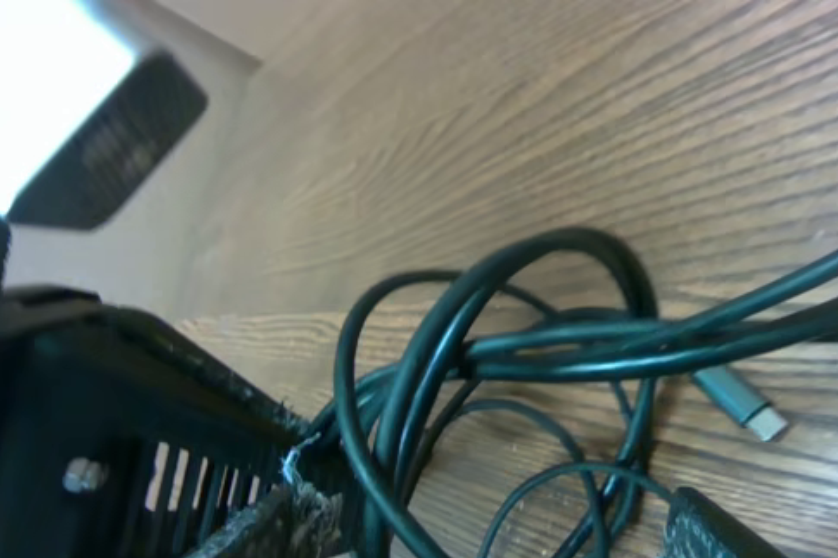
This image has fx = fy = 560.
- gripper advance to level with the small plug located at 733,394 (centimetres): 7
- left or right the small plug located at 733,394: right
